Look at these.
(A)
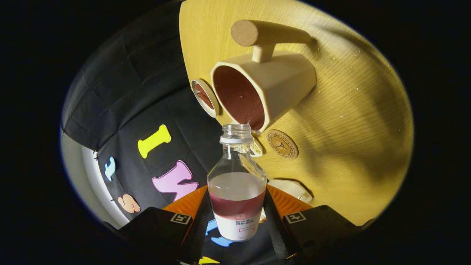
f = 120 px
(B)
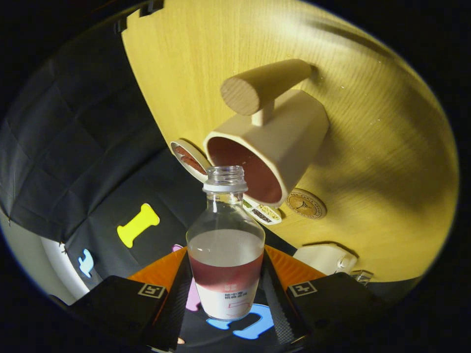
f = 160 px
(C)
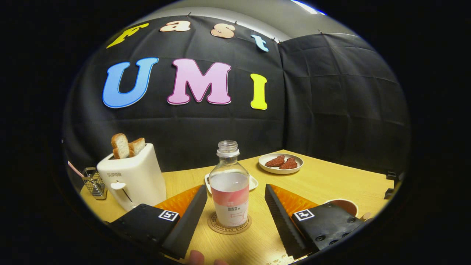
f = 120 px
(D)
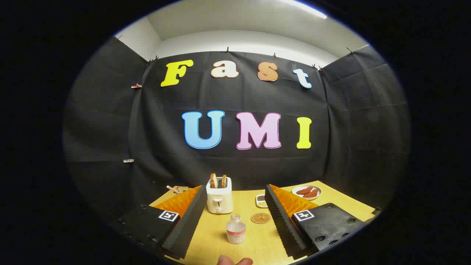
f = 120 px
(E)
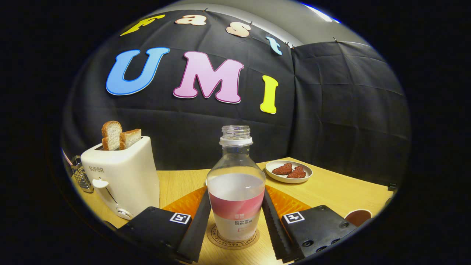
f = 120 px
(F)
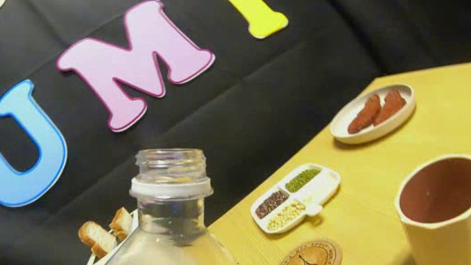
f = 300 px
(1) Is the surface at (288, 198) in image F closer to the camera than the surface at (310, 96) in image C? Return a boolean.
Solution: true
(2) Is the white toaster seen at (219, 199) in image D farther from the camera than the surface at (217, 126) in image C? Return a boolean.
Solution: false
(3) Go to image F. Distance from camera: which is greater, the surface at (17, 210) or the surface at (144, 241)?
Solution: the surface at (17, 210)
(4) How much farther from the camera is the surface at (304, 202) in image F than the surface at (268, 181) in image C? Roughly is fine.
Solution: 0.09 m
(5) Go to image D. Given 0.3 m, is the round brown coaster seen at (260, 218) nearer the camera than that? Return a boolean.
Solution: false
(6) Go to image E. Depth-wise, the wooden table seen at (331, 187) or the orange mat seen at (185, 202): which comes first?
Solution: the orange mat
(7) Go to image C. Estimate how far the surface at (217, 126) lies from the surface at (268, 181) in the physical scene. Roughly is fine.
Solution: 0.40 m
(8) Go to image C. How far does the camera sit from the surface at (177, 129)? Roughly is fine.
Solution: 0.50 m
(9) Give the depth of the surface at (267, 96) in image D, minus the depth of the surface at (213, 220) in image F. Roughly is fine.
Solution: 0.20 m
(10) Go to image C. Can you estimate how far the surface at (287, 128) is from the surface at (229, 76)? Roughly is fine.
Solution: 0.71 m
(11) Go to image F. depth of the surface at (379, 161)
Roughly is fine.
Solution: 0.48 m
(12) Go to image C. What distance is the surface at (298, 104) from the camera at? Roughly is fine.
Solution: 0.95 m
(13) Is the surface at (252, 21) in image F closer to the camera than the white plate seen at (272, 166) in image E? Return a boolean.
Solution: false
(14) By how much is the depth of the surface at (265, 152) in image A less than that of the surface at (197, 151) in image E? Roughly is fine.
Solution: 0.11 m
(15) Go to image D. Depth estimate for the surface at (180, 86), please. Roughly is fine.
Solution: 0.82 m
